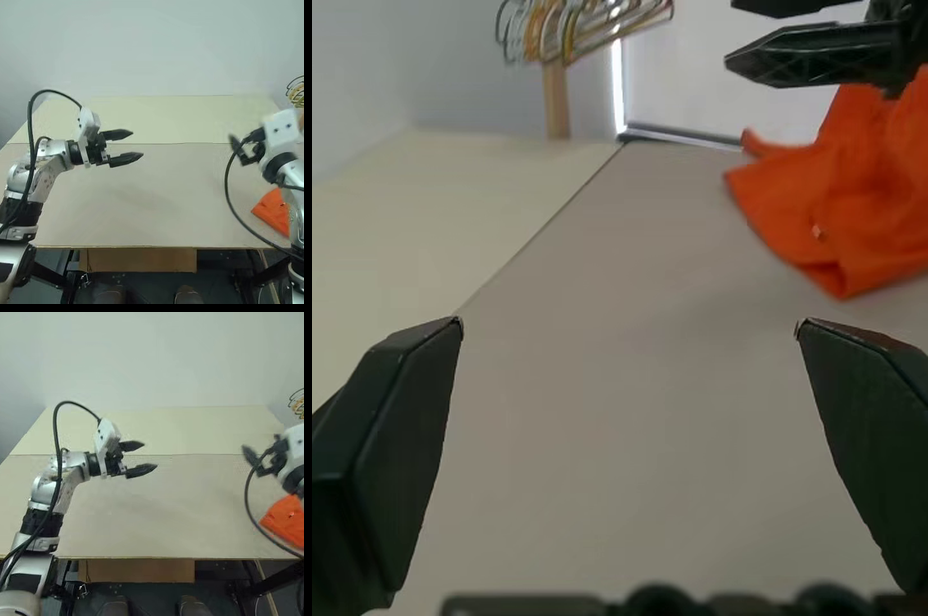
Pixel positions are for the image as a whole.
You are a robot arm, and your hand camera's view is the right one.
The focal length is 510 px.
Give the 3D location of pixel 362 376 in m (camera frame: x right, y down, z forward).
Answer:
(-0.037, 0.010, 0.070)

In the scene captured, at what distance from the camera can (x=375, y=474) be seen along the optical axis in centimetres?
6.1

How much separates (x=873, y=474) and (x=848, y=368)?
1.8 centimetres

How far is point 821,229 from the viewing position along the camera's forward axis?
0.49m

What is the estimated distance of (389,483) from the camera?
0.06 meters

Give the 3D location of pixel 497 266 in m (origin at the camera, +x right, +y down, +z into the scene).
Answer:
(-0.121, -0.041, 0.492)

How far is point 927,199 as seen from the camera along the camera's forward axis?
0.46 m

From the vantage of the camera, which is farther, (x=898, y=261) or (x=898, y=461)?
(x=898, y=261)

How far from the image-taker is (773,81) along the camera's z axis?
0.26m

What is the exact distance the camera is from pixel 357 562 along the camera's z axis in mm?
63

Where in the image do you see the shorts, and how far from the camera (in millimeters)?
(872,193), 515 millimeters

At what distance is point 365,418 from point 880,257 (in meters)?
0.45

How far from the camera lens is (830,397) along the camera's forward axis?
97 millimetres

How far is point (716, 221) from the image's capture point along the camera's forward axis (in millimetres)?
536

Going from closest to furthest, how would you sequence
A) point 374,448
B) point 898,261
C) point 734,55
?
point 374,448 < point 734,55 < point 898,261

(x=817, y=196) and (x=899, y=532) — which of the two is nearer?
(x=899, y=532)

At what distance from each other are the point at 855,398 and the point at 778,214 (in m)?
0.46
